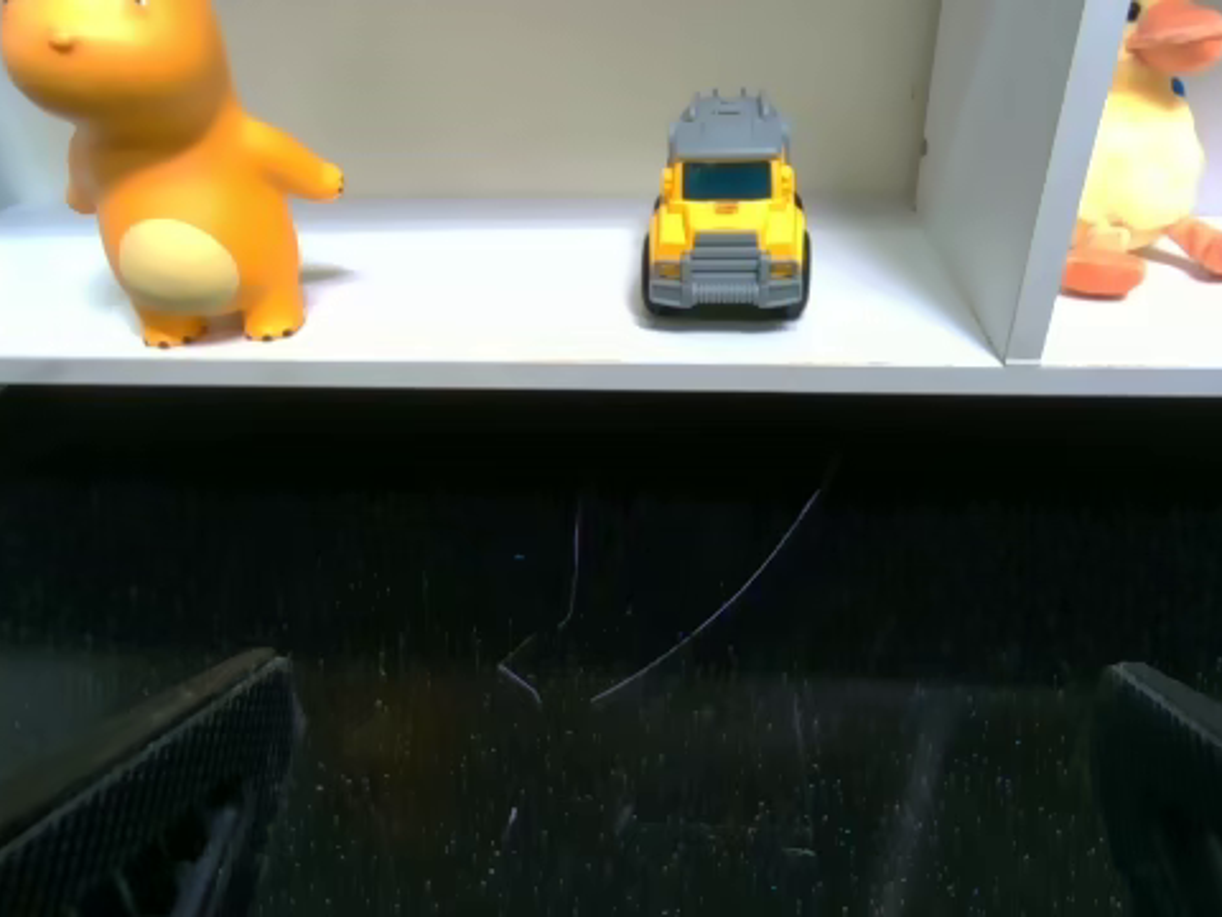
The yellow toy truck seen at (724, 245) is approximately 5 centimeters in width.
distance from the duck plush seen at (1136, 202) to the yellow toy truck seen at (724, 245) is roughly 18 centimeters
